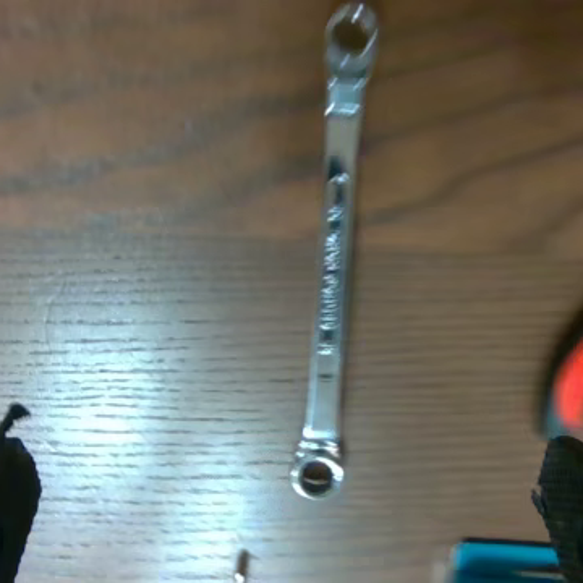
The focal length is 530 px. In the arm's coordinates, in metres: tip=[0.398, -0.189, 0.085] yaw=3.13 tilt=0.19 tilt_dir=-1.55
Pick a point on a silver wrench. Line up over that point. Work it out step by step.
Silver wrench: pixel (350, 33)
Where the gripper would land: (286, 325)
Error right in the image ≈ 0.019 m
Error up in the image ≈ 0.094 m
Image right, in the arm's axes = (cos(yaw), sin(yaw)) = (cos(3.13), sin(3.13)) = (-1.000, 0.012)
Image up, in the arm's axes = (-sin(yaw), cos(yaw)) = (-0.012, -1.000)
Move = error right * image right + error up * image up = 0.019 * (-1.000, 0.012) + 0.094 * (-0.012, -1.000) = (-0.020, -0.094) m
Goal = tip + move = (0.398, -0.189) + (-0.020, -0.094) = (0.378, -0.283) m
Distance to move = sqrt((-0.020)^2 + (-0.094)^2) = 0.096 m
Lined up before moving (within 0.02 m)? 0.096 >= 0.02, so no
